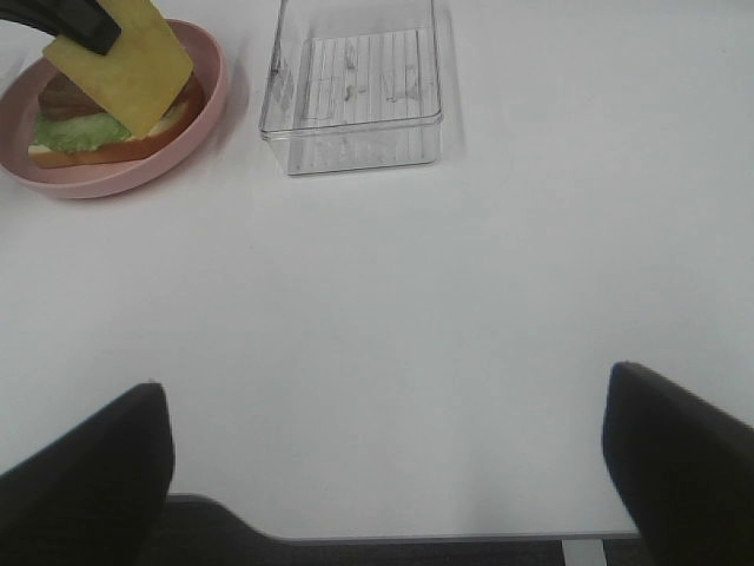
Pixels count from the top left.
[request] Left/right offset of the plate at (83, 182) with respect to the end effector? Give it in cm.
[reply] left: 21.0
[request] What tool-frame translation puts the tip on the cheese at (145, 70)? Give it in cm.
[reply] left: 16.5; up: 4.8; forward: 36.8
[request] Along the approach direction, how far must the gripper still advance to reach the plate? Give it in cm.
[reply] 33.5
